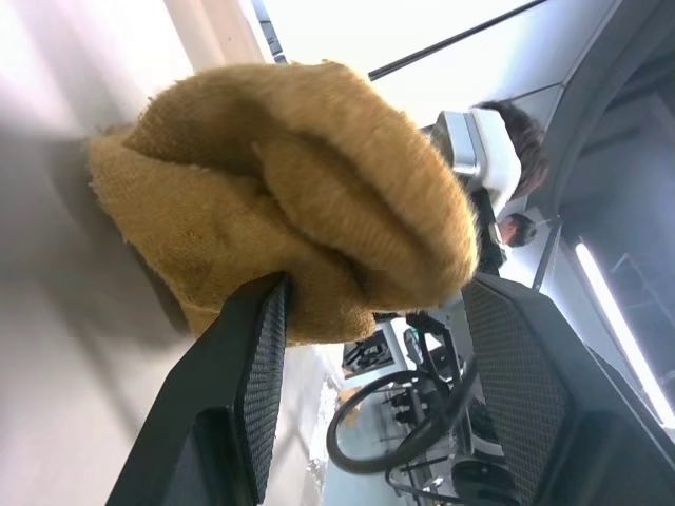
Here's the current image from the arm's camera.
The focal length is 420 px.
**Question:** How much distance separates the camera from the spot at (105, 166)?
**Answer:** 10.2 cm

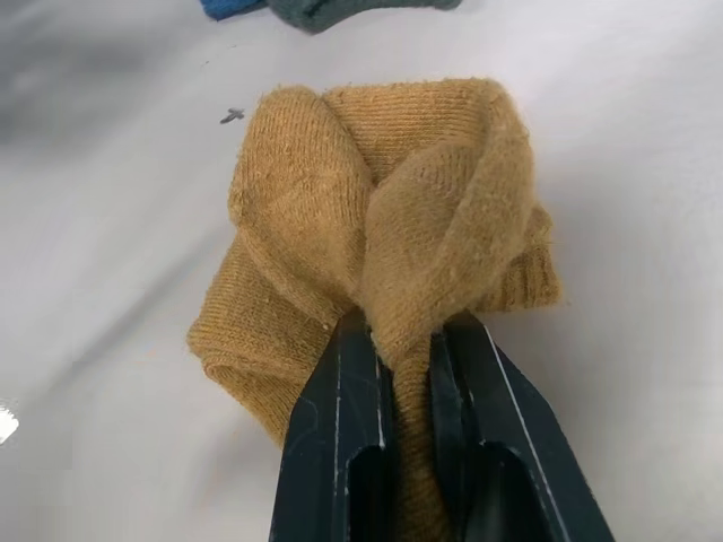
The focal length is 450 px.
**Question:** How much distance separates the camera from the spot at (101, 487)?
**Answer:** 10.8 cm

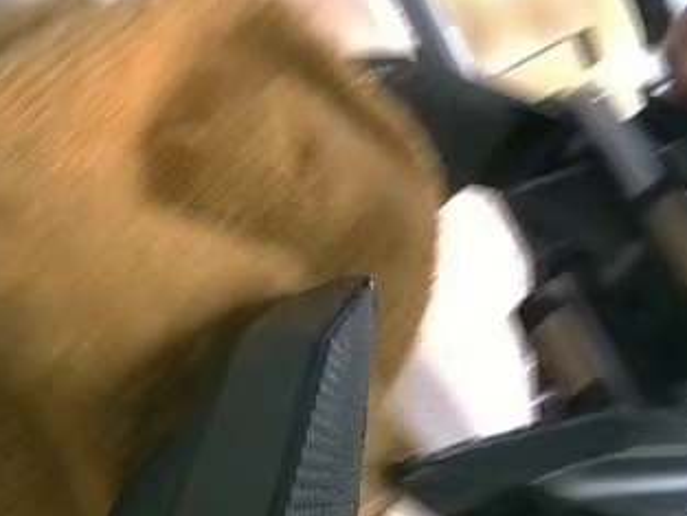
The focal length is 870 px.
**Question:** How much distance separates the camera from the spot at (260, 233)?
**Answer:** 11.0 cm

